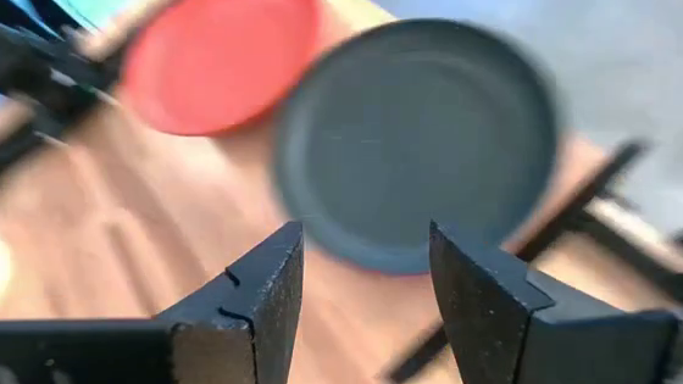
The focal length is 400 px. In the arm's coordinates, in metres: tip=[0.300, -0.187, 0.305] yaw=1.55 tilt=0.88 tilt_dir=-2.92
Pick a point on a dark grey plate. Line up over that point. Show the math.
Dark grey plate: pixel (417, 131)
Going straight down, the gripper lands at: (433, 337)
Gap right in the picture ≈ 0.012 m (measured parallel to the ground, though from here the point appears left of the landing spot)
Gap up in the picture ≈ 0.123 m
Picture right, in the arm's axes = (cos(yaw), sin(yaw)) = (cos(1.55), sin(1.55)) = (0.021, 1.000)
Picture up, in the arm's axes = (-sin(yaw), cos(yaw)) = (-1.000, 0.021)
Move = gap right × picture right + gap up × picture up = 0.012 × (0.021, 1.000) + 0.123 × (-1.000, 0.021) = (-0.123, 0.015) m
New position = tip + move = (0.300, -0.187) + (-0.123, 0.015) = (0.177, -0.172) m
Distance to move = √((-0.123)² + 0.015²) = 0.124 m
Lined up before moving (within 0.02 m)? 0.124 ≥ 0.02, so no
